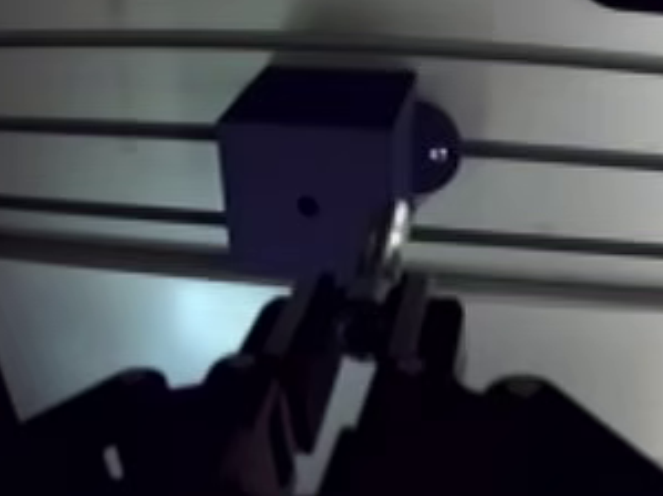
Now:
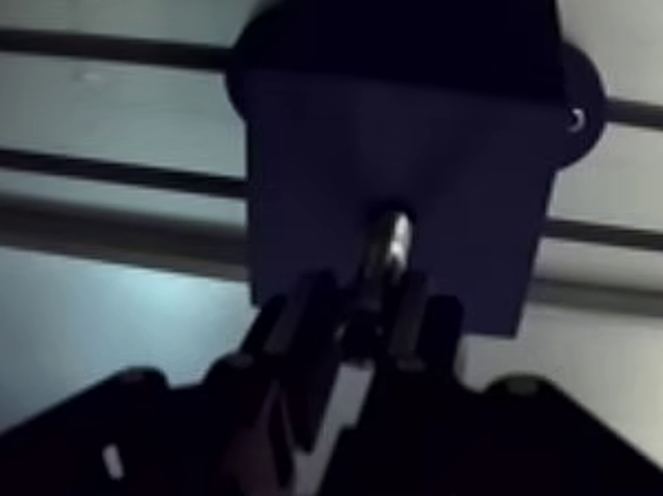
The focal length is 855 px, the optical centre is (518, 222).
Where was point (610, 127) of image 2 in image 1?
[466, 159]
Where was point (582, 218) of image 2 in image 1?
[460, 226]
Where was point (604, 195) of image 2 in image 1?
[474, 209]
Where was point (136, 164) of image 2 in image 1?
[171, 208]
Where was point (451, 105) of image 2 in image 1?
[329, 138]
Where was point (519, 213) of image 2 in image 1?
[379, 202]
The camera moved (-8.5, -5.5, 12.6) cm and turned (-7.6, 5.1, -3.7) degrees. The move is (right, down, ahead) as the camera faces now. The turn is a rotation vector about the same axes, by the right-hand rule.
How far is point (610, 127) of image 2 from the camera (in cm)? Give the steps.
In image 1: (466, 159)
Lens distortion: small
Corrected for the turn = (466, 159) rotated by (7.6, -5.1, 3.7) degrees = (395, 36)
Shift in x = 395 − 610 = -215 px
Pixels from centre = 395 − 518 = -123 px
Depth = (focal length × move right − pixels from centre × move ahead) / shift = (855 × (-8.5) − (-123) × 12.6) / (-215) = (-7267.5 − (-1549.8)) / (-215) = -5717.7 / (-215) = 26.6 cm
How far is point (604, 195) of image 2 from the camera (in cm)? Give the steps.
In image 1: (474, 209)
Lens distortion: small
Corrected for the turn = (474, 209) rotated by (7.6, -5.1, 3.7) degrees = (401, 89)
Shift in x = 401 − 604 = -203 px
Pixels from centre = 401 − 518 = -117 px
Depth = (focal length × move right − pixels from centre × move ahead) / shift = (855 × (-8.5) − (-117) × 12.6) / (-203) = (-7267.5 − (-1474.2)) / (-203) = -5793.3 / (-203) = 28.5 cm
